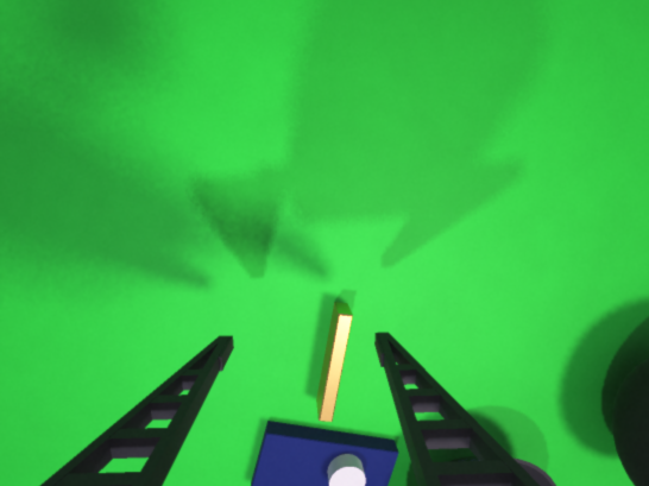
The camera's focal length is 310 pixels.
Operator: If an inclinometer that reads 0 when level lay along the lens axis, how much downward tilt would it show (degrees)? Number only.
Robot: 78
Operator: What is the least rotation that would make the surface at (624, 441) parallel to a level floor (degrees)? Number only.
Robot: 70
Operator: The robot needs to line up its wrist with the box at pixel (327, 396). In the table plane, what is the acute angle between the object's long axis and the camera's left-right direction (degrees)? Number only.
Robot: 80
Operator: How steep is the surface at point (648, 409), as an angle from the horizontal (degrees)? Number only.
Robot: 81
